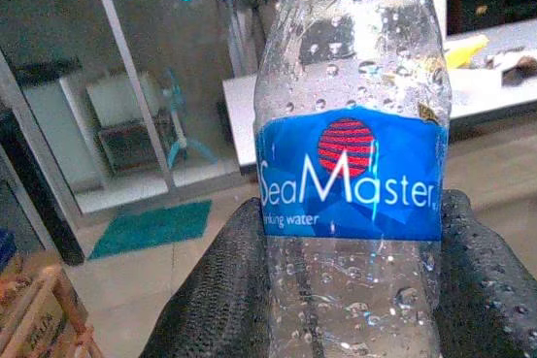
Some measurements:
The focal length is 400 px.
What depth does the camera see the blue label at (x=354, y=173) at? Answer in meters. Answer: ~0.076 meters
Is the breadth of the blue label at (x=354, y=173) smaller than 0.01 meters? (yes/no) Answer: no
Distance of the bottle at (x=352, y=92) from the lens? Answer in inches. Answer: ~3.1 inches
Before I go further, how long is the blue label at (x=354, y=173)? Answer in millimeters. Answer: ~40 millimeters
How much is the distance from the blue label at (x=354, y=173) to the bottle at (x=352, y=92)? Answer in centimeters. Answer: ~1.7 centimeters
